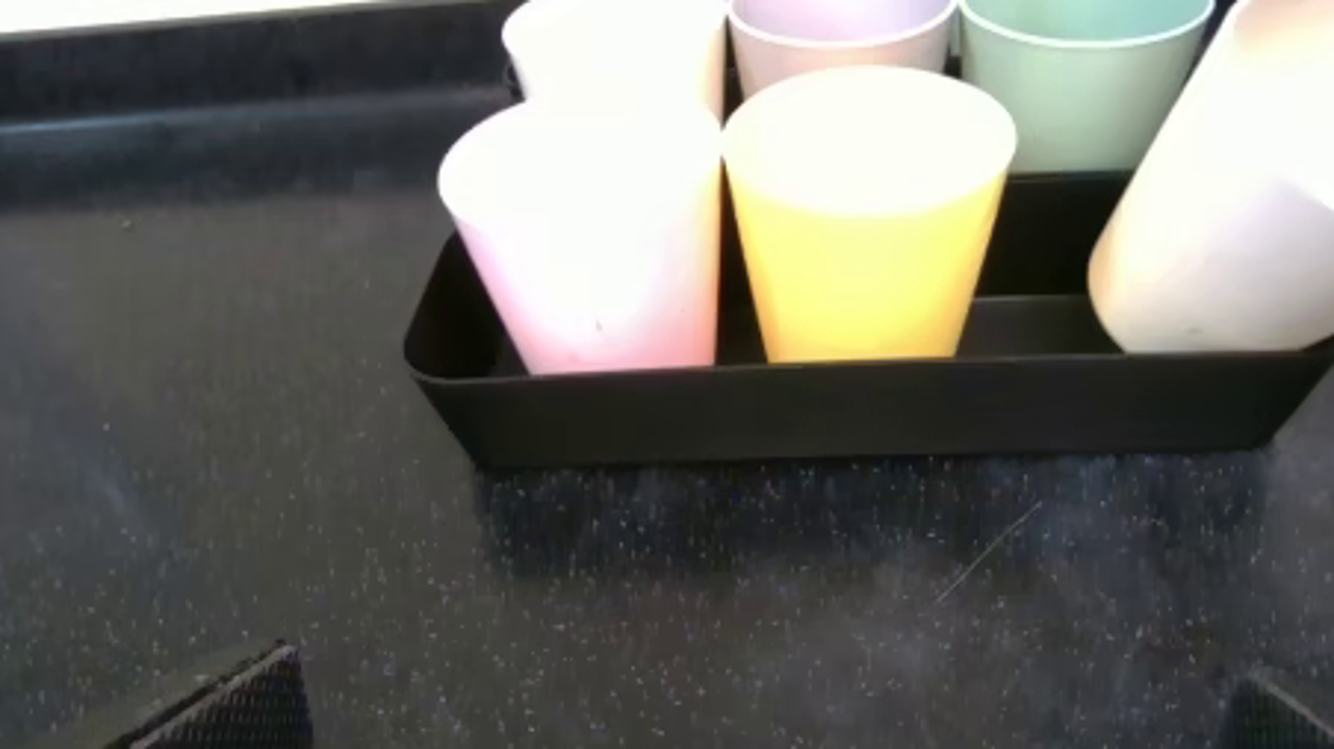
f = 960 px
After rotating the picture a whole turn, is the yellow plastic cup located at x=866, y=148 on the left or right of the pale pink cup located at x=576, y=184?
=> Right.
Suppose the yellow plastic cup located at x=866, y=148 is dragged straight away from the mint-green cup located at x=1081, y=19. Which way does it move in the camera's view, left or right?
=> Left.
Turned upside down by a half turn, would the image show the white plastic cup located at x=1305, y=207 in its left half?
=> Yes.
After mirroring the image left-to-right, which would appear higher, the pale pink cup located at x=576, y=184 or the mint-green cup located at x=1081, y=19?
=> The mint-green cup.
